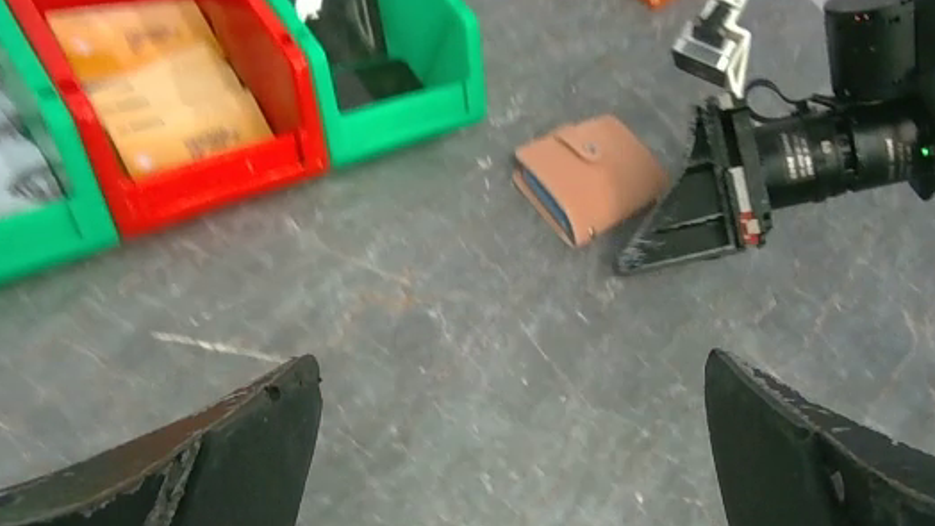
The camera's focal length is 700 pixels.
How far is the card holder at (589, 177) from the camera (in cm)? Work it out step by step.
Actual span ~ 8.2 cm
Edge pixels: (559, 129), (618, 223)
Apparent span = sqrt((618 - 559)**2 + (223 - 129)**2) = 111 px
Depth = focal length * actual span / apparent span = 700 * 8.2 / 111 = 51.7 cm
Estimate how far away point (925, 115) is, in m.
0.407
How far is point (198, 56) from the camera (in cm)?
43.6
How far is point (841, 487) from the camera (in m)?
0.086
